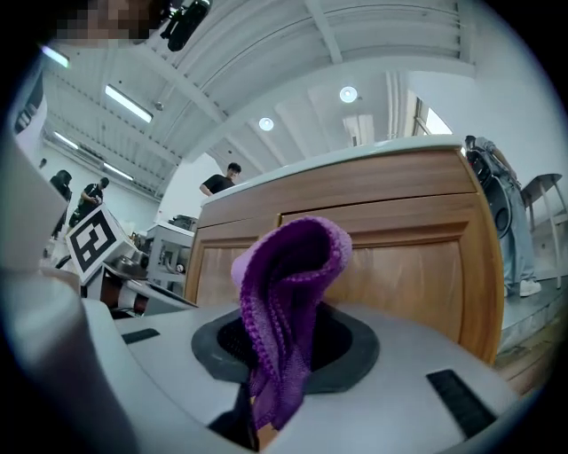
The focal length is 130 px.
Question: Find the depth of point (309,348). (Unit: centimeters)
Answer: 7.0 cm

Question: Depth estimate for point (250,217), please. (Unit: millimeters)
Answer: 234 mm

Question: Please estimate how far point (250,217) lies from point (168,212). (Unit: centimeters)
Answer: 340.4 cm

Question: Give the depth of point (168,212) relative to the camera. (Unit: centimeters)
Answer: 241.1 cm

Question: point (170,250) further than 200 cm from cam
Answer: no

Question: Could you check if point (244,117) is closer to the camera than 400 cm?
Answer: yes

